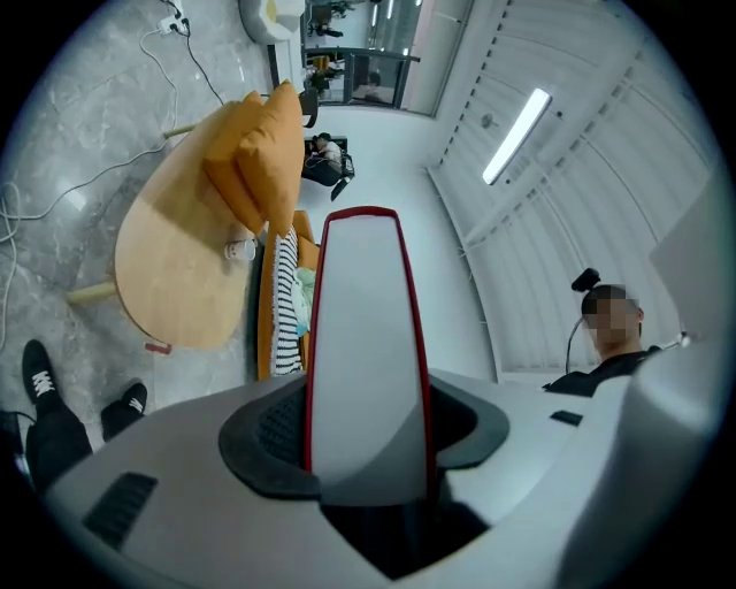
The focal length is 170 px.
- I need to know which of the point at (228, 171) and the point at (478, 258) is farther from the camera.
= point at (478, 258)
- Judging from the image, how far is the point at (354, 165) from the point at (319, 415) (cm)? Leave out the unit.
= 363.8
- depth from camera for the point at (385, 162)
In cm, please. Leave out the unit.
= 283.9
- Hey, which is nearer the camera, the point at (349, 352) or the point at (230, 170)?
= point at (349, 352)
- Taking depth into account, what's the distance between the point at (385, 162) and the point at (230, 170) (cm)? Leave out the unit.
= 333.7
